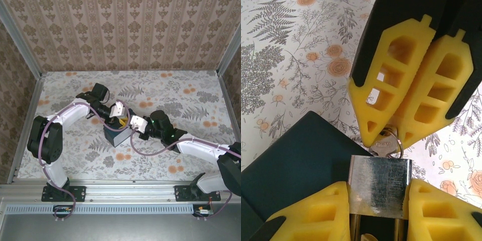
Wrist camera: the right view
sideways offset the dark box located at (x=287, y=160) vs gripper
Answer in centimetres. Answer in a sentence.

In the left-right direction, the dark box located at (x=287, y=160) is displaced from the claw by 5.1 centimetres to the left.

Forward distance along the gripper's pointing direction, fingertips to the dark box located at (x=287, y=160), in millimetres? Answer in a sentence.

Ignoring sideways offset, the dark box located at (x=287, y=160) is ahead of the fingertips along the approach axis by 20 millimetres.

